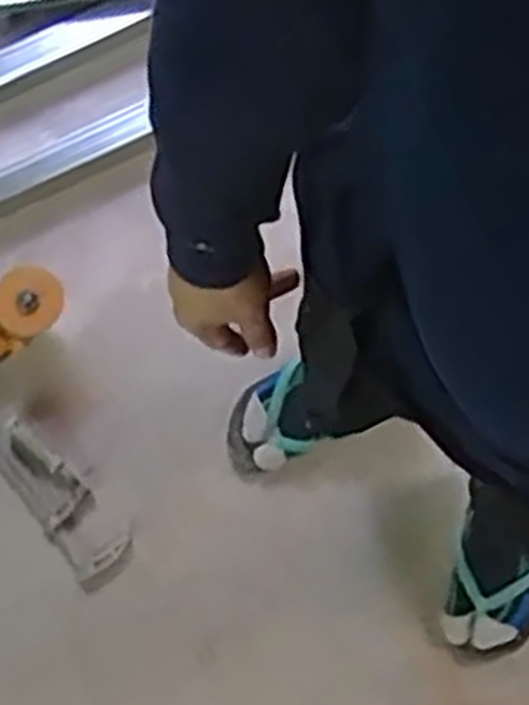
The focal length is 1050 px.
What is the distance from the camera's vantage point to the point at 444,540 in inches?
51.28

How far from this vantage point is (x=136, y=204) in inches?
56.23

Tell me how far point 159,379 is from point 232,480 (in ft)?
0.531

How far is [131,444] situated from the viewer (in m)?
1.347

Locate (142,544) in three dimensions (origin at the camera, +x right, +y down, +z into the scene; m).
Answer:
(-0.153, 0.239, 1.319)

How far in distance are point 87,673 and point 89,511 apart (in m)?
0.192

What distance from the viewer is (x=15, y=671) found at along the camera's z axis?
126.5 centimetres

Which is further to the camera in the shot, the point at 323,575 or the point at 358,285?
the point at 323,575

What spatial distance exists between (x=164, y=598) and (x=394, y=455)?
1.103 ft

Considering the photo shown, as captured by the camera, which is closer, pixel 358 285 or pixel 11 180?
pixel 358 285

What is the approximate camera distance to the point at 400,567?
4.330 ft

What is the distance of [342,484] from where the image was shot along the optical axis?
1324 mm

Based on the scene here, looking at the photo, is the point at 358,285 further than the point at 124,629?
No

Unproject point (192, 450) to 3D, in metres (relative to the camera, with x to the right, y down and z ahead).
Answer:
(-0.093, 0.125, 1.349)

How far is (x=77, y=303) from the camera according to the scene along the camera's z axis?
1375mm

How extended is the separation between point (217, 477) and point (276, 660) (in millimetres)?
234

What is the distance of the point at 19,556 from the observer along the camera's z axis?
1.295 metres

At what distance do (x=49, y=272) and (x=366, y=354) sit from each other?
85.5 cm

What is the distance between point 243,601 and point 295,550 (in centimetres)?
8.9

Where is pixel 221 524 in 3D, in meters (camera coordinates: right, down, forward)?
(-0.054, 0.215, 1.330)

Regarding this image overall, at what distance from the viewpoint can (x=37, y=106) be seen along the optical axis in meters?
1.426
